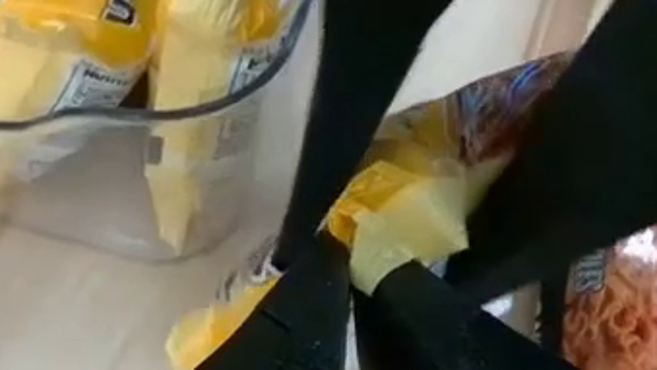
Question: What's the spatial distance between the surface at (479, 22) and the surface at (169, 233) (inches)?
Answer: 6.9 in

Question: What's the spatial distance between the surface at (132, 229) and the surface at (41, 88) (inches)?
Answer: 2.7 in

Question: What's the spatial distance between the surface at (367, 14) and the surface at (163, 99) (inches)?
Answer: 3.7 in

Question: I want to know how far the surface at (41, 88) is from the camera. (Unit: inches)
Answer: 6.5 in

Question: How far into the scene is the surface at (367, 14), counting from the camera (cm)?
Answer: 8.6 cm

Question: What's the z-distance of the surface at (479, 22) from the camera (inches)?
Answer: 11.5 in

